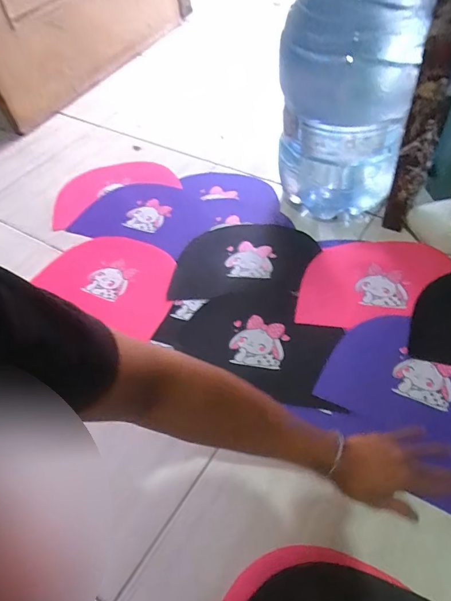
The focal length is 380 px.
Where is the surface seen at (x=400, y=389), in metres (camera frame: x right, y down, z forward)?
(0.265, 0.135, 0.548)

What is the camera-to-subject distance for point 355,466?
1.357ft

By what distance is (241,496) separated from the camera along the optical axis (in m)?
0.486

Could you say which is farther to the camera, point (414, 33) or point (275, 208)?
point (275, 208)

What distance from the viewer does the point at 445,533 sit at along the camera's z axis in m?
0.419

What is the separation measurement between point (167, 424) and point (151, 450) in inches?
8.75

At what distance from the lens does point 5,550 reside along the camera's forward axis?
0.419 m

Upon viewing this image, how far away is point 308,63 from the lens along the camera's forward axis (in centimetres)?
65.3

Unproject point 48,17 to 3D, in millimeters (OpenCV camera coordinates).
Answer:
(-433, -692, 1096)

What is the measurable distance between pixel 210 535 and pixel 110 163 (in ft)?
2.908

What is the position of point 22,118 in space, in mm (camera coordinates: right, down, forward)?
(-583, -513, 1239)

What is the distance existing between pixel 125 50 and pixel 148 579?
144.7 cm

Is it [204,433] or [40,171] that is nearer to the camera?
[204,433]

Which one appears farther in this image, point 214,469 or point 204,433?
point 214,469

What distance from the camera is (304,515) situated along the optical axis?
46.1 centimetres

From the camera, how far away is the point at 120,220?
884 mm

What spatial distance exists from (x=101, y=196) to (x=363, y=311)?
663 mm

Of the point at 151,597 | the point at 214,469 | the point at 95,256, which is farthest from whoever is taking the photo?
the point at 95,256

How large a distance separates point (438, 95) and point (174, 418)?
605 millimetres

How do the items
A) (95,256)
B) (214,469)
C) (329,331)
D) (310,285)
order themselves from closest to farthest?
(214,469) < (329,331) < (310,285) < (95,256)

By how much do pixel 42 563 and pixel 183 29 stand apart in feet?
6.230

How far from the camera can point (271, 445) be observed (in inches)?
14.87

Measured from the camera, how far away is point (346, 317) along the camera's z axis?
2.112 ft
